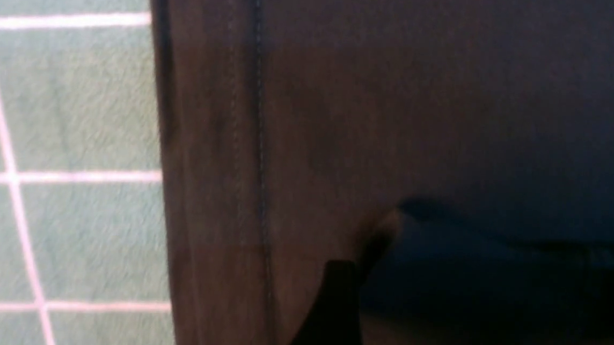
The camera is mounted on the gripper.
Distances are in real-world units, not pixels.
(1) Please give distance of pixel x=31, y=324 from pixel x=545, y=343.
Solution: Just about 148 mm.
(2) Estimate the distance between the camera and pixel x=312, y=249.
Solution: Its depth is about 132 mm.
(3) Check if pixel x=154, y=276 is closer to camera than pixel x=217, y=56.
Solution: no
